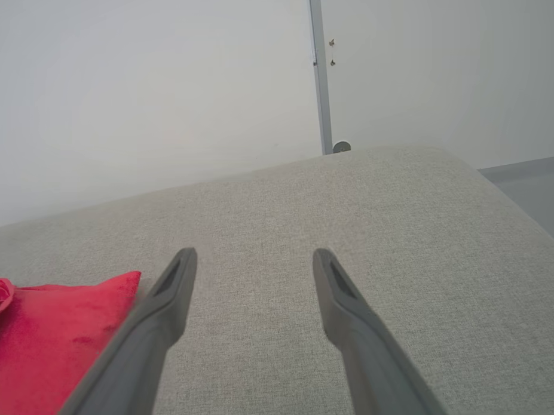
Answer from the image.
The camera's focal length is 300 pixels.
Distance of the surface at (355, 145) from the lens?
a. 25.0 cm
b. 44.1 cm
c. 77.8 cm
c

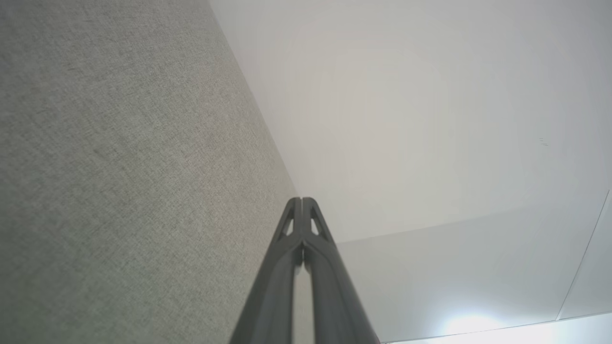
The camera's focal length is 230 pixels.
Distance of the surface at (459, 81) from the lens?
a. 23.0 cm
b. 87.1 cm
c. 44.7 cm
c

